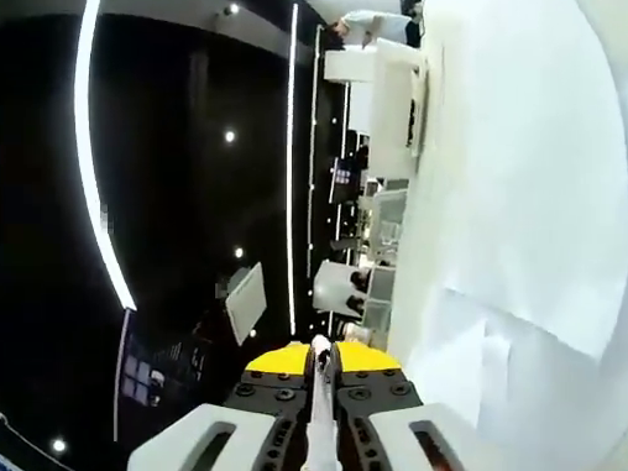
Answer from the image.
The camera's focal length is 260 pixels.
what's the real distance the spot at pixel (354,299) to the spot at pixel (193,142)
Answer in feet. 10 feet
Which sits further from the lens, the spot at pixel (354,299) or the spot at pixel (296,186)? The spot at pixel (296,186)
How far back from the spot at pixel (497,282) is the spot at pixel (119,120) along the optical axis? Answer in feet. 5 feet
Depth comparison between the spot at pixel (495,340) and the spot at pixel (219,214): which is farther? The spot at pixel (219,214)
Please compute the straight-line distance between the spot at pixel (497,282) and the spot at pixel (119,120). Answer in feet. 8 feet
How much is the distance from the spot at pixel (219,214) to the spot at pixel (296,186)? Answer in feet. 7 feet
Need depth of the spot at pixel (193,142) from the camera. Answer in feet. 8 feet
